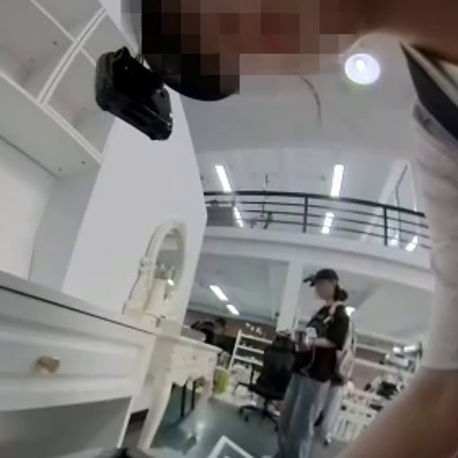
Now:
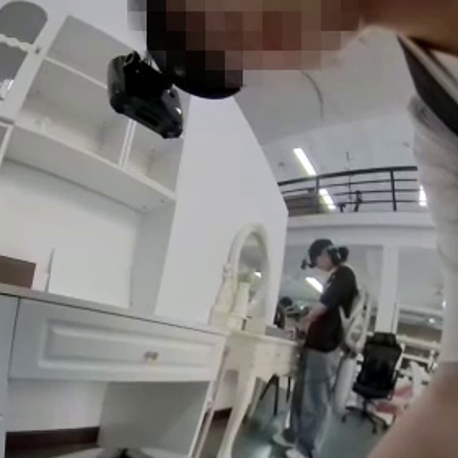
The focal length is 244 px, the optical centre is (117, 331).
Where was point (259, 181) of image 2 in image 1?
[185, 182]
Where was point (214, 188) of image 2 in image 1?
[142, 173]
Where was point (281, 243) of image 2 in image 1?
[197, 246]
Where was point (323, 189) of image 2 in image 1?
[237, 205]
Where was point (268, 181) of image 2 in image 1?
[194, 184]
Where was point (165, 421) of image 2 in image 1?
[70, 445]
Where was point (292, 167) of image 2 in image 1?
[210, 181]
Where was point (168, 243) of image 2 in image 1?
[85, 214]
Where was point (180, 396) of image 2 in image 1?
[89, 414]
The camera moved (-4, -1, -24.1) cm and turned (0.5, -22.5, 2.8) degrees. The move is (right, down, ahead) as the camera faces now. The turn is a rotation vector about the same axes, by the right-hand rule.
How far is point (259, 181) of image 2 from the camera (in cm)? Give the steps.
Same point in image 1: (185, 182)
Lens distortion: too large to triangulate
Estimated depth ≈ 168.1 cm
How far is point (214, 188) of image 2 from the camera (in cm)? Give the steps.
Same point in image 1: (142, 173)
Lens distortion: too large to triangulate
Estimated depth ≈ 139.7 cm
